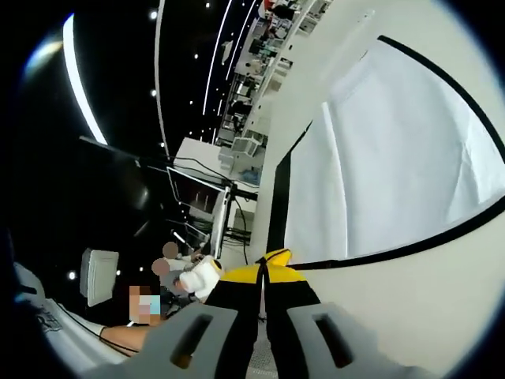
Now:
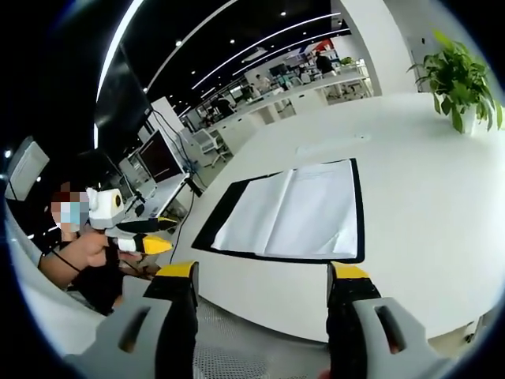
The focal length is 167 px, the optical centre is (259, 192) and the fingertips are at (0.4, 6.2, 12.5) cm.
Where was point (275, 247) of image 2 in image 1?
[364, 237]
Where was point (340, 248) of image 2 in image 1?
[487, 184]
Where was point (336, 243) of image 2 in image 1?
[475, 175]
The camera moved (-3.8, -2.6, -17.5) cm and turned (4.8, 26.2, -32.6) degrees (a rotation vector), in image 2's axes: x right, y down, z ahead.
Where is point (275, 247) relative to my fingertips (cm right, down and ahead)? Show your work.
Match in image 1: (364, 237)
Lens distortion: too large to triangulate
Estimated depth ≈ 33.4 cm
Right of the camera ≈ 3.4 cm
Down from the camera ≈ 11.4 cm
From the fingertips = (right, down, depth) − fingertips = (3.4, 11.4, 33.4) − (0.4, 6.2, 12.5) = (3.0, 5.2, 20.9) cm
Between the fingers? no
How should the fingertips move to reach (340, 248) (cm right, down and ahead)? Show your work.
Match in image 1: (487, 184)
Lens distortion: too large to triangulate
Estimated depth ≈ 25.6 cm
Right of the camera ≈ 14.3 cm
Down from the camera ≈ 9.8 cm
From the fingertips = (right, down, depth) − fingertips = (14.3, 9.8, 25.6) − (0.4, 6.2, 12.5) = (13.9, 3.6, 13.1) cm
Between the fingers? no
